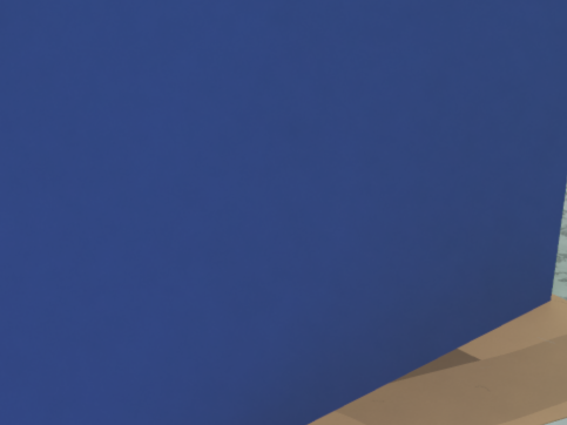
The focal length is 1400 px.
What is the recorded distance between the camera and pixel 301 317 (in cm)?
44.3

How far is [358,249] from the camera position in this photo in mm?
460

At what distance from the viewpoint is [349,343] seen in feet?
1.540

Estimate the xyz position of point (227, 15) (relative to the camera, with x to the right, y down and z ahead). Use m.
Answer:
(-0.015, -0.053, 0.379)

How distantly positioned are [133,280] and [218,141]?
1.82 inches

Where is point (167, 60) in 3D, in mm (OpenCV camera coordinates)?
(-30, -40, 364)

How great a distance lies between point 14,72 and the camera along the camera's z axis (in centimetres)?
32.4

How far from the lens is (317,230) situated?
0.438 meters

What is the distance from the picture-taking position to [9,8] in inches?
12.53

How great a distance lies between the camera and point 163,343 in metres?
0.392

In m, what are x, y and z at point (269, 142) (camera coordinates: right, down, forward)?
(-0.004, -0.020, 0.407)

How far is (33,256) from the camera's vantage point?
34.3 cm

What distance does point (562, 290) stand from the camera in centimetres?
277.1
